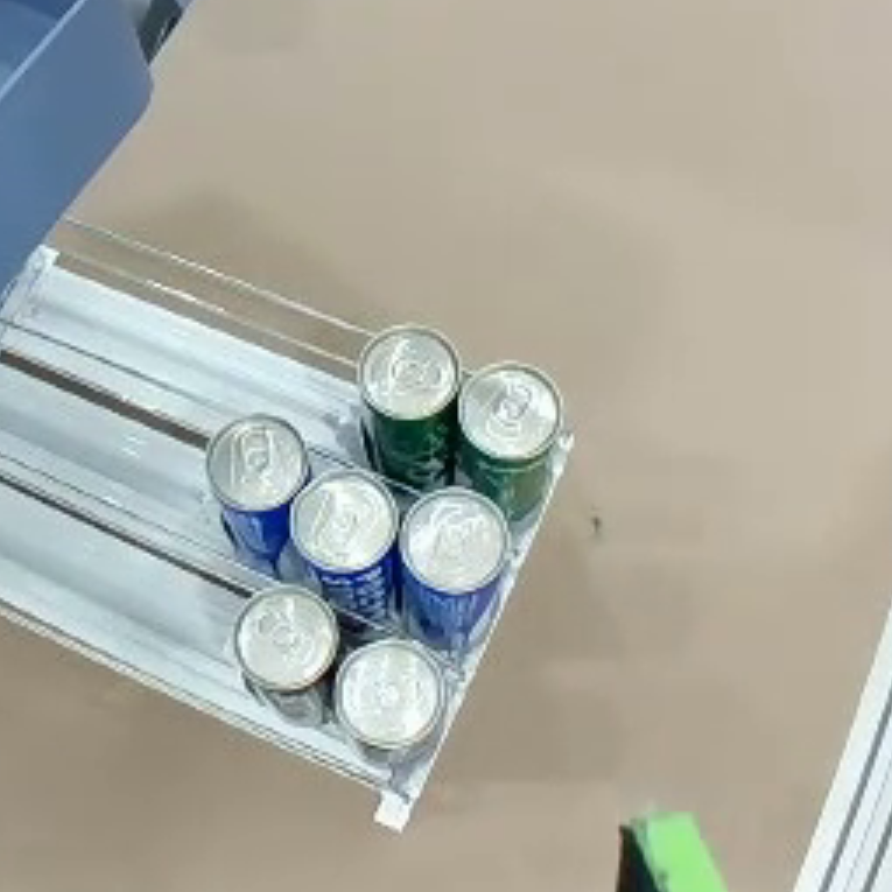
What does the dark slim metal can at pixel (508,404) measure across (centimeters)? approximately 4.8 cm
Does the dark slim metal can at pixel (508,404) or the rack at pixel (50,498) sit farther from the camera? the rack
